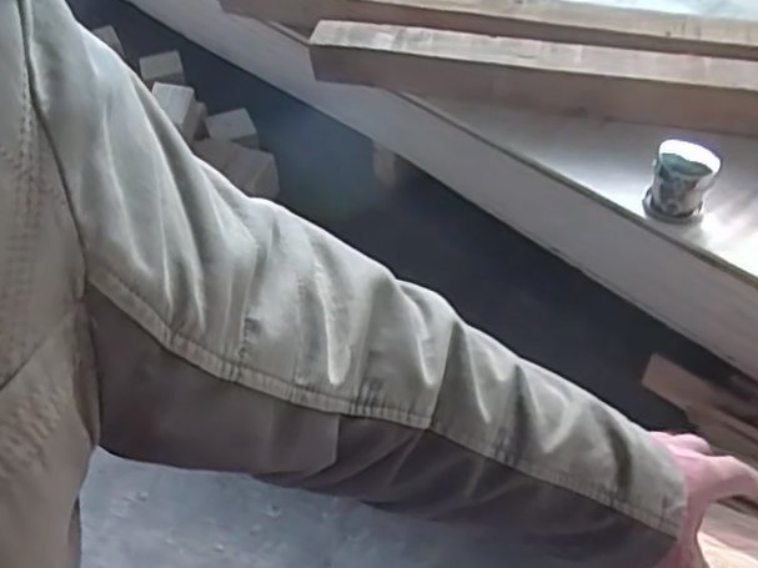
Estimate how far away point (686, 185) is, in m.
1.006
